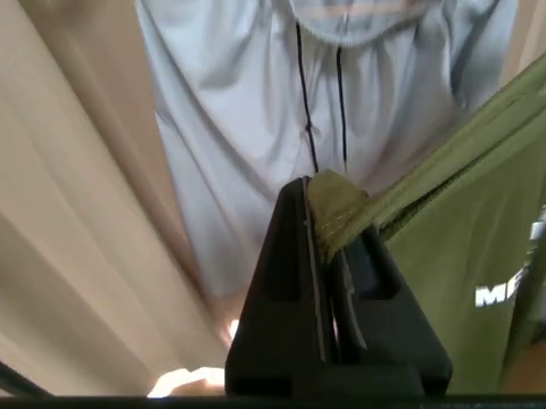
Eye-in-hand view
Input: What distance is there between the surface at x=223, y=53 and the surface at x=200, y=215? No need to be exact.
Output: 34 cm
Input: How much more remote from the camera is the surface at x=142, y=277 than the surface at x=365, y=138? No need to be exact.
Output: 20 cm
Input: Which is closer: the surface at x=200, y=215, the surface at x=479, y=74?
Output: The surface at x=479, y=74
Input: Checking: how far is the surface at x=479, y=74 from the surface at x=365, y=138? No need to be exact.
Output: 16 cm
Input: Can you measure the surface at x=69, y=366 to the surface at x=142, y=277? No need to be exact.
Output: 26 cm
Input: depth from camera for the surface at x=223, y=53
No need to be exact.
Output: 46 cm
